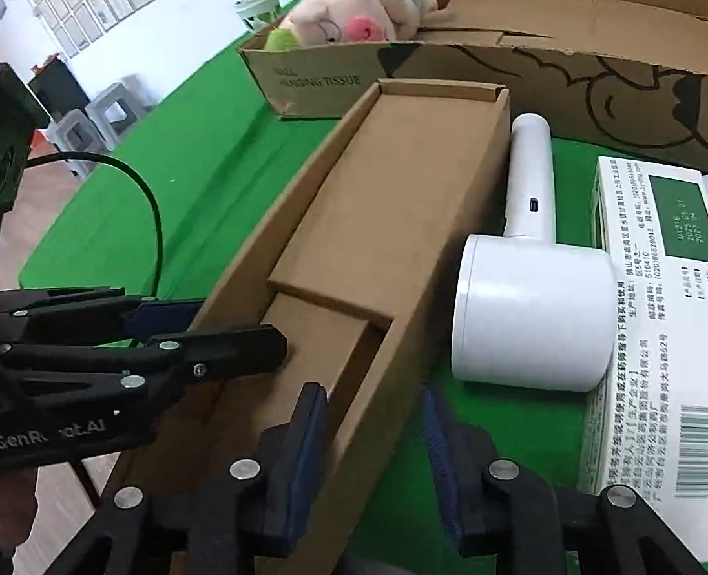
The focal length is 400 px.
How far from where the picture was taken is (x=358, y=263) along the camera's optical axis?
0.516 feet

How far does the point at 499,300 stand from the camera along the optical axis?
0.411ft

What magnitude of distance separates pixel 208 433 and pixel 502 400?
122 mm

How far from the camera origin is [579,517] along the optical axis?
0.06m

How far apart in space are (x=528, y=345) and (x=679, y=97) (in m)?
0.18

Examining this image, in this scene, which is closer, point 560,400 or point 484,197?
point 560,400

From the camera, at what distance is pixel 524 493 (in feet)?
0.20

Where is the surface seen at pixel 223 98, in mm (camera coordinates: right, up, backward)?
(-162, 229, -427)

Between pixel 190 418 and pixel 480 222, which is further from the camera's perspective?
pixel 480 222

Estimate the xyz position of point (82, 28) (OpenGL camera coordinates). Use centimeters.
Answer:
(-202.5, 188.9, -192.0)

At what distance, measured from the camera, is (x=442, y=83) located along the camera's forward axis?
0.628 ft

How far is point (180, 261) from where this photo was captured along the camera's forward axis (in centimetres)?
26.9

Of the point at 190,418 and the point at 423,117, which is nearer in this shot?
the point at 190,418

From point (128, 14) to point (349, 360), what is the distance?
2.69 m

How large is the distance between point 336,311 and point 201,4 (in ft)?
6.89

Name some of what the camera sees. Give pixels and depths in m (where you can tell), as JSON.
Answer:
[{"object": "big tissue box", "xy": [698, 99]}, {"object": "plush pig", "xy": [356, 10], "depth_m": 0.259}, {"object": "printed carton", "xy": [660, 332], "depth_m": 0.111}, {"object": "long open cardboard box", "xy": [350, 255], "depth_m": 0.161}, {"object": "white handheld appliance", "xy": [530, 294], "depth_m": 0.122}]

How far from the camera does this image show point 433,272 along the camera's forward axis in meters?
0.14

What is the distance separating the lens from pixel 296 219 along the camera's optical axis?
17.8 centimetres
